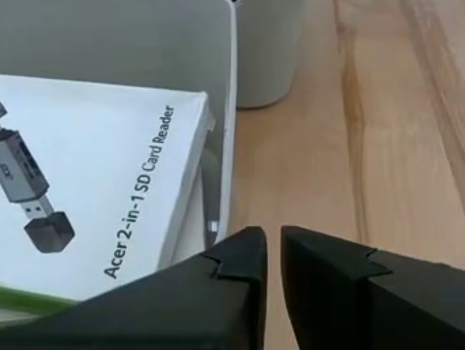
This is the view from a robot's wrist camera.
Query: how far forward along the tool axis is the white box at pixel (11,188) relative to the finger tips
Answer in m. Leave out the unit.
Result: 0.040
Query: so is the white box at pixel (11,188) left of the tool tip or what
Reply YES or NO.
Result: YES
